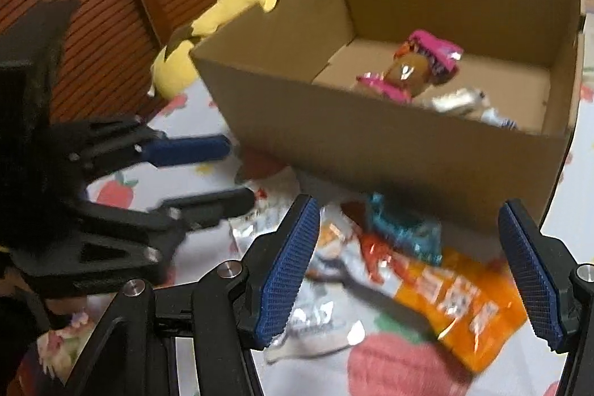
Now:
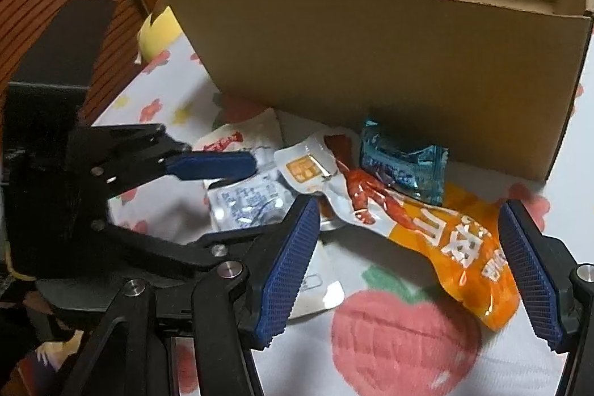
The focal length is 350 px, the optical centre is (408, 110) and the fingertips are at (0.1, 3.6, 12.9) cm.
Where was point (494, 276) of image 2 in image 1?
[479, 328]
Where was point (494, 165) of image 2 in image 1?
[488, 231]
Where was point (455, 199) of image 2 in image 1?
[452, 260]
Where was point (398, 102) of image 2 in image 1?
[406, 179]
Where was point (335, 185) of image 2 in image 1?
[351, 249]
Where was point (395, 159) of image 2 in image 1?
[400, 230]
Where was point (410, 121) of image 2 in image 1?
[415, 194]
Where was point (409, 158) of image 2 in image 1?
[411, 230]
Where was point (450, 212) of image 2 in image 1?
[447, 273]
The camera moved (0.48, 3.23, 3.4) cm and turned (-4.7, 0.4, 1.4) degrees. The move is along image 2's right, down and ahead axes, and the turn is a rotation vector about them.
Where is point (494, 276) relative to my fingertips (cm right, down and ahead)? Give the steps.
Match in image 1: (479, 328)
Lens distortion: too large to triangulate
Depth ≈ 15.3 cm
Right of the camera ≈ 4.2 cm
Down from the camera ≈ 8.1 cm
From the fingertips = (right, down, depth) − fingertips = (4.2, 8.1, 15.3) − (0.1, 3.6, 12.9) = (4.1, 4.5, 2.4) cm
Between the fingers? no
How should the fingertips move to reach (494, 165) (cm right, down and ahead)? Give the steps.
Match in image 1: (488, 231)
Lens distortion: too large to triangulate
Depth ≈ 21.4 cm
Right of the camera ≈ 5.4 cm
Down from the camera ≈ 3.5 cm
From the fingertips = (right, down, depth) − fingertips = (5.4, 3.5, 21.4) − (0.1, 3.6, 12.9) = (5.3, -0.1, 8.5) cm
Between the fingers? no
